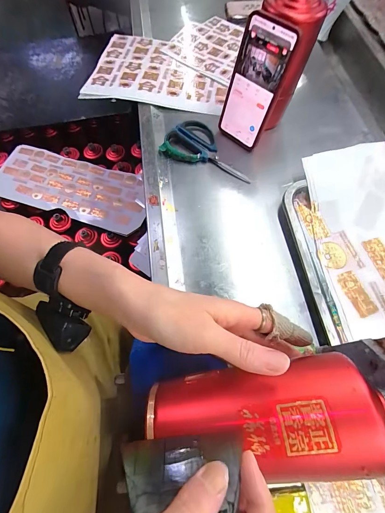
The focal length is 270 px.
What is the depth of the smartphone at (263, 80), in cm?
41.2
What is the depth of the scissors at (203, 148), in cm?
46.0
